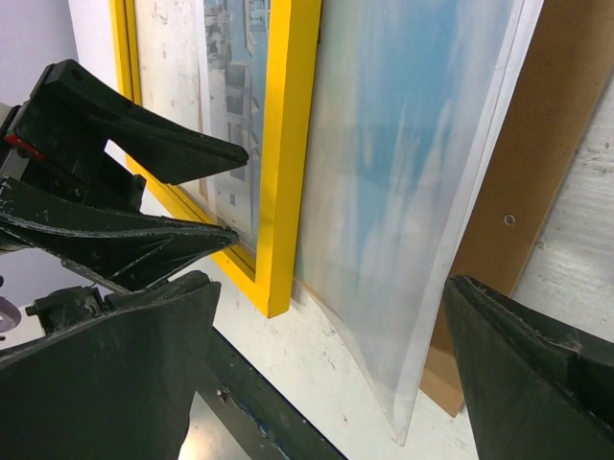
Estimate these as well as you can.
what depth is the spot at (342, 432) at
Measure in mm. Digits only. Answer: 319
What's the range from the camera to the spot at (61, 240)? Measure in mm. Digits only. Answer: 233
Guess how far the spot at (211, 83) is from the lens. Measure in mm. Digits only. Answer: 347
What's the camera's distance to the spot at (568, 299)? Measure in mm. Digits only. Answer: 161
Estimate depth: the spot at (226, 84). Measure in mm. Digits only. Answer: 327
Estimate how far from the lens the spot at (200, 98) is. Measure in mm. Digits only. Answer: 369
